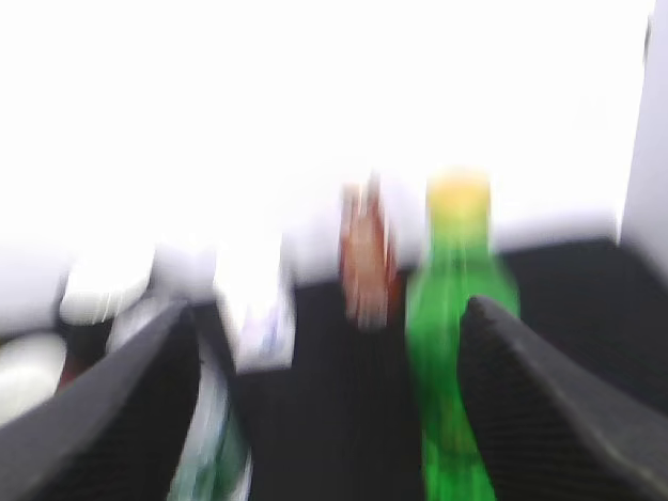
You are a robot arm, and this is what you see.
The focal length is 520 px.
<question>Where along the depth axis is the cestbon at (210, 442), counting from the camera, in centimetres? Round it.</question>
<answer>Around 28 centimetres.</answer>
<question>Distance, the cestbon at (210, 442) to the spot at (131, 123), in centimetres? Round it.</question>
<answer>Around 29 centimetres.</answer>
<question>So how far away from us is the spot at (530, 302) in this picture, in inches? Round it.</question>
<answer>Around 18 inches.</answer>
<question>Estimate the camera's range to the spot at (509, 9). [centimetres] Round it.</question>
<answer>Around 42 centimetres.</answer>
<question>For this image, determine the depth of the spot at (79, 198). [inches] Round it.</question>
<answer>Around 19 inches.</answer>
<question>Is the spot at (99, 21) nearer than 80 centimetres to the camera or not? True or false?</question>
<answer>True.</answer>
